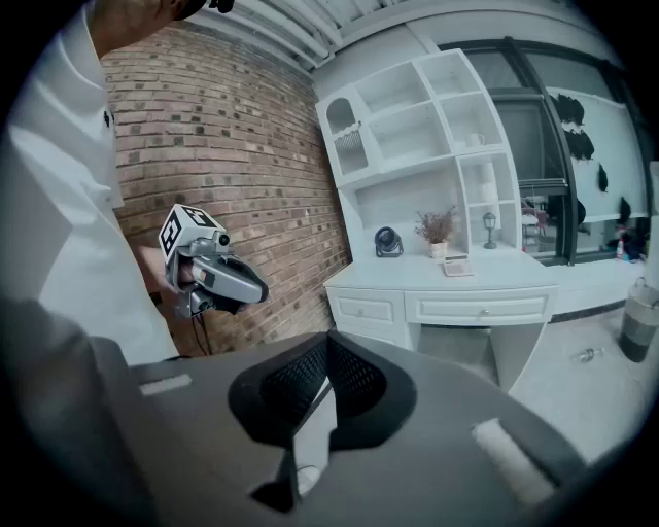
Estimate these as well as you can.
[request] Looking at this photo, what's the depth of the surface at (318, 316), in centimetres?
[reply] 96.7cm.
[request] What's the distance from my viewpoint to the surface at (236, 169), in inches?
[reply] 22.6in.
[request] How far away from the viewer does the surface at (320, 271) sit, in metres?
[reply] 1.014m.
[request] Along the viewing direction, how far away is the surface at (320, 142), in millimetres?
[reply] 1093mm.
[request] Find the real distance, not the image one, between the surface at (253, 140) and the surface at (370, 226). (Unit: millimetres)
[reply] 999mm.
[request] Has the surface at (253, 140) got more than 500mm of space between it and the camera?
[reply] Yes.
